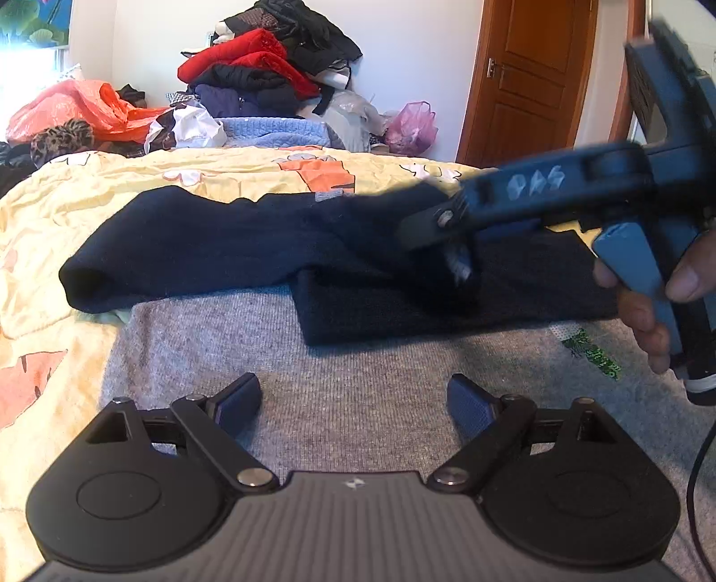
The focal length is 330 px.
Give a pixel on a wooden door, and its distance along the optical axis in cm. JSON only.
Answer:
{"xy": [533, 76], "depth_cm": 169.3}

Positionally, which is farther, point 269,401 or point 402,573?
point 269,401

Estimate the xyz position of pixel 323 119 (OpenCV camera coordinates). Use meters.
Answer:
(-0.154, -0.886, 1.498)

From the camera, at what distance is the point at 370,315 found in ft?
0.595

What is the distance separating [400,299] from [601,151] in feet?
0.445

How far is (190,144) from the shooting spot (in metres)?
0.570

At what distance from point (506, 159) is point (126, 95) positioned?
2.773m

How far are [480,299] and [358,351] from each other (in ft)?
0.306

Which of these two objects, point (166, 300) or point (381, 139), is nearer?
point (166, 300)

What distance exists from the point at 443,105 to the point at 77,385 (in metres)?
2.338

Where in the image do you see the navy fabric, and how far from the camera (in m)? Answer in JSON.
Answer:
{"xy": [448, 309], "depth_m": 0.197}

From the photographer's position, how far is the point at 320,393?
14.6 cm

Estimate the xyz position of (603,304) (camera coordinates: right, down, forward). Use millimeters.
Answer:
(216, 6, 233)

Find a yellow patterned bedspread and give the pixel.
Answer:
[58,202]

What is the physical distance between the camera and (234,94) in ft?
3.880

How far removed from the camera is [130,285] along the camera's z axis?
0.165 meters

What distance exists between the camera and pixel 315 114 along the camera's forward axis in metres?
1.505

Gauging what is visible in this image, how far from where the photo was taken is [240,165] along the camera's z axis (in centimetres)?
40.6

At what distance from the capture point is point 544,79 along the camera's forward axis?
168.7 cm

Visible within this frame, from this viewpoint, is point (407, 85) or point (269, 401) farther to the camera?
point (407, 85)
